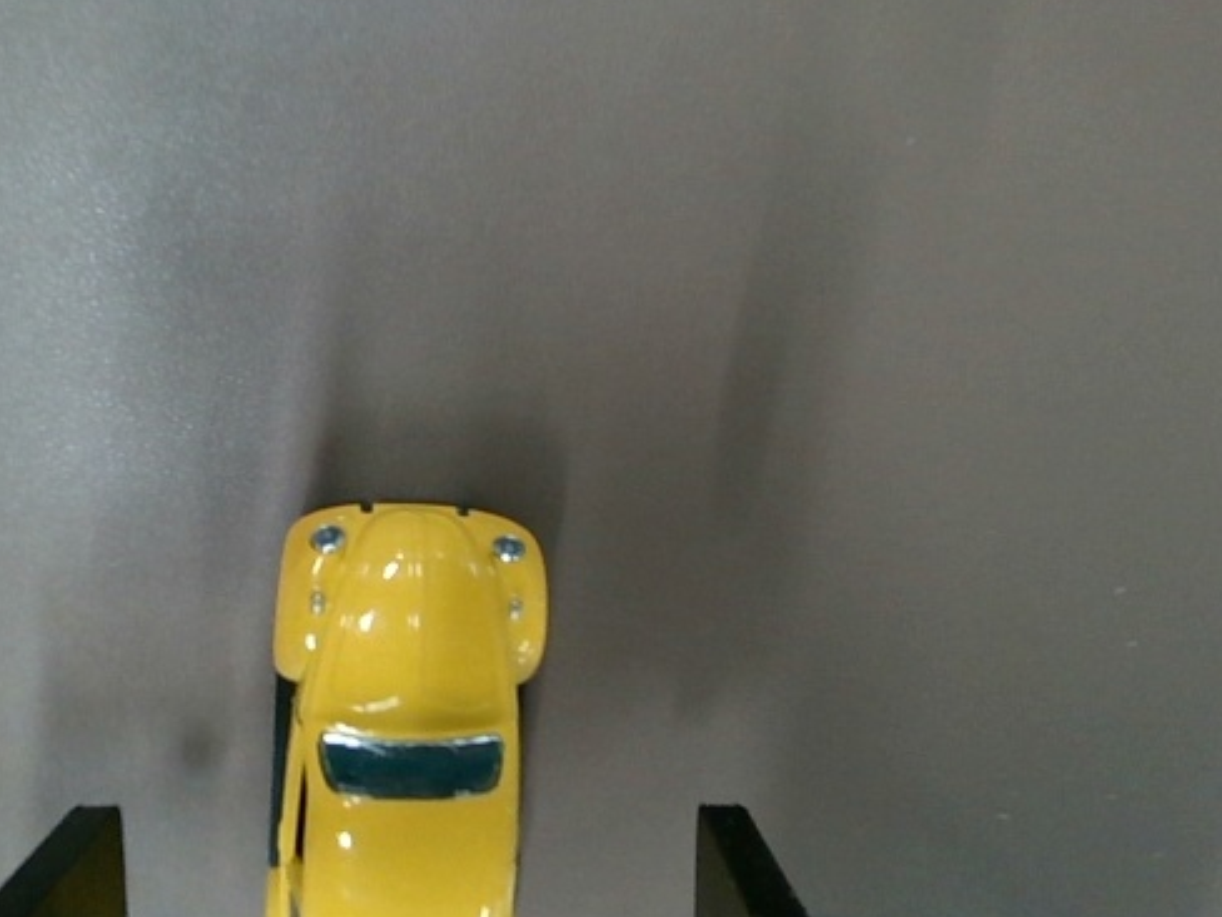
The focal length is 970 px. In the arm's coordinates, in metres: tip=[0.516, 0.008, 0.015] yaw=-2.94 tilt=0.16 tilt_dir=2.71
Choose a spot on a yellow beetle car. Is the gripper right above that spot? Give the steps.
Yellow beetle car: pixel (404, 815)
Where the gripper would land: (412, 824)
Error right in the picture ≈ -0.002 m
Error up in the picture ≈ 0.006 m
Picture right, in the arm's axes = (cos(yaw), sin(yaw)) = (cos(-2.94), sin(-2.94)) = (-0.980, -0.200)
Picture up, in the arm's axes = (-sin(yaw), cos(yaw)) = (0.200, -0.980)
Move = error right × picture right + error up × picture up = -0.002 × (-0.980, -0.200) + 0.006 × (0.200, -0.980) = (0.003, -0.005) m
New position = tip + move = (0.516, 0.008) + (0.003, -0.005) = (0.519, 0.003) m
Distance to move = √(0.003² + (-0.005)²) = 0.006 m
Lined up (within 0.02 m)? 0.006 < 0.02, so yes
